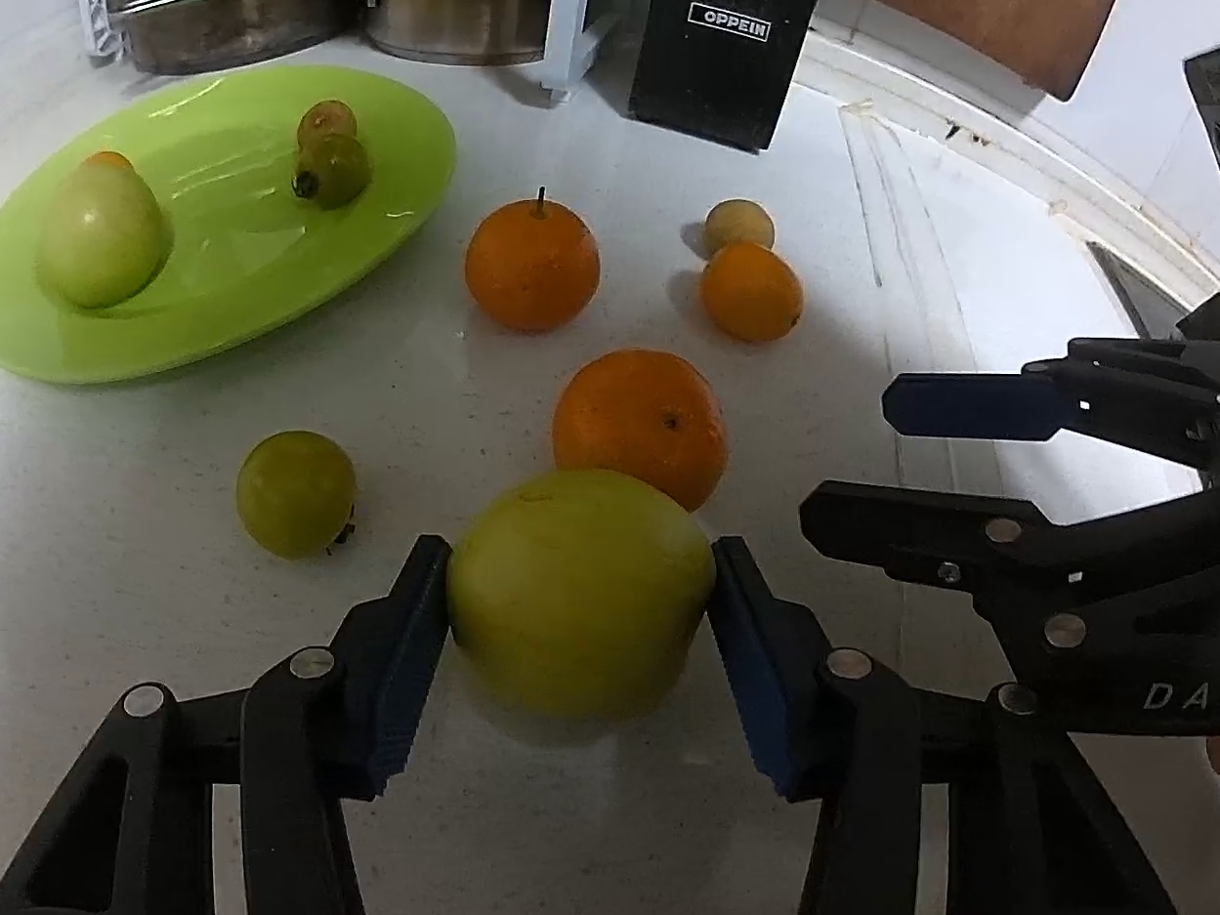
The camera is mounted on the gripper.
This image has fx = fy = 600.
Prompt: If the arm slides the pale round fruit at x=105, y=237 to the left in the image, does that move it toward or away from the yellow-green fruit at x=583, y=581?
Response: away from

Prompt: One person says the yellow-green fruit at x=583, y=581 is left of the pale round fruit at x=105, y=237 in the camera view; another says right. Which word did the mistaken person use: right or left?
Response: left

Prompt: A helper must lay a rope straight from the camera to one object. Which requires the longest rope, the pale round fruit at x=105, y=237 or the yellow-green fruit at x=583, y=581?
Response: the pale round fruit

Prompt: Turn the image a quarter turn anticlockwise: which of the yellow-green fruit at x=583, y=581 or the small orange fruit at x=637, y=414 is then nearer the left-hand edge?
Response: the small orange fruit

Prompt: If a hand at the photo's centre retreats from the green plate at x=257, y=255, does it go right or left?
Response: right

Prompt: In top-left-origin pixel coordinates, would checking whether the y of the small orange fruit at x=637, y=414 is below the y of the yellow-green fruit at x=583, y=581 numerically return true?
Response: yes

